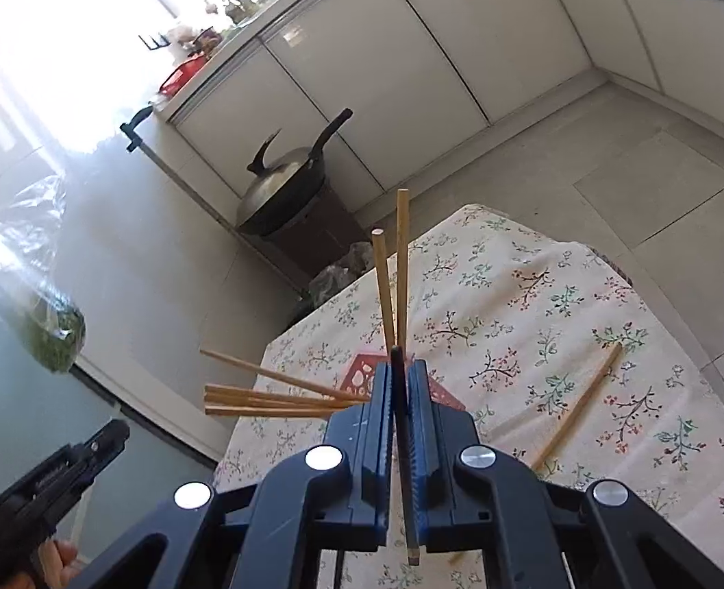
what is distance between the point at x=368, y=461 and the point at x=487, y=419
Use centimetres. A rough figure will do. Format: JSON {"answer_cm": 32}
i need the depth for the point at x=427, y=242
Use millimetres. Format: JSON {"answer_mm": 621}
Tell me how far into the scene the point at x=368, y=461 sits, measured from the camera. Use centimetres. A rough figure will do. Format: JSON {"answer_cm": 8}
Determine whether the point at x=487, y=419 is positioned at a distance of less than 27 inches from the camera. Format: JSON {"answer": true}
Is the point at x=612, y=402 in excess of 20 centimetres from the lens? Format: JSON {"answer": true}
